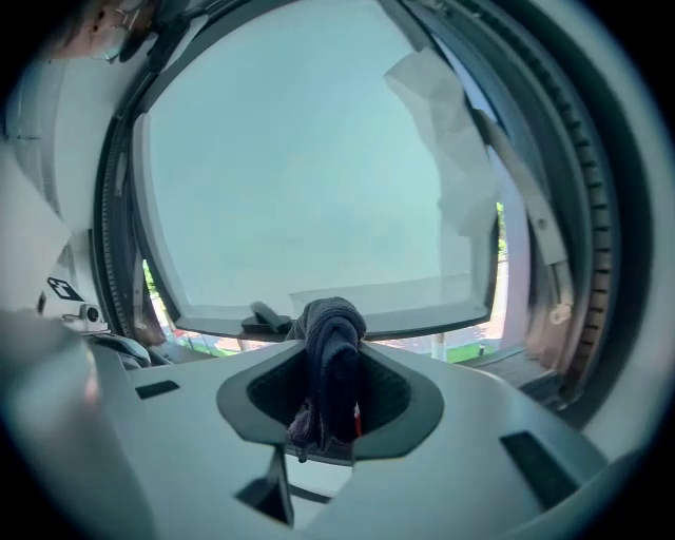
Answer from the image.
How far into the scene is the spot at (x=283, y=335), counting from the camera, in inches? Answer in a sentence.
The spot at (x=283, y=335) lies at roughly 10.5 inches from the camera.
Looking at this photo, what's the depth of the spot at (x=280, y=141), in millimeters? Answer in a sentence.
Relative to the camera, the spot at (x=280, y=141) sits at a depth of 210 millimeters.
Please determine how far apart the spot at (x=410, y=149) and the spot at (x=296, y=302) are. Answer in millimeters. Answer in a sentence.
The distance of the spot at (x=410, y=149) from the spot at (x=296, y=302) is about 307 millimeters.
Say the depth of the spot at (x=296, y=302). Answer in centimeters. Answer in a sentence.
Relative to the camera, the spot at (x=296, y=302) sits at a depth of 28.7 centimeters.
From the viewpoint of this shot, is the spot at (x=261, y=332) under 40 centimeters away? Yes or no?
Yes
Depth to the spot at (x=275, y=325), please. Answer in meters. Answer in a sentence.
In camera coordinates, the spot at (x=275, y=325) has a depth of 0.192 meters.
